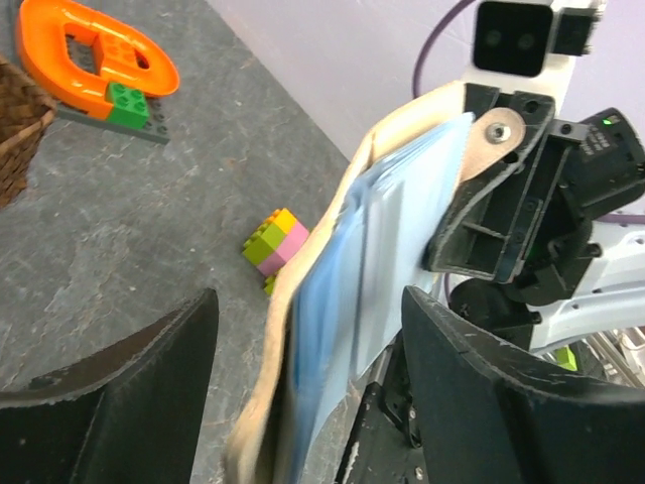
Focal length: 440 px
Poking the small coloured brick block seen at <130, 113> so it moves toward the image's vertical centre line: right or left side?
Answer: Left
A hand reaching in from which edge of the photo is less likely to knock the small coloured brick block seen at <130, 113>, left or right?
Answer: Right
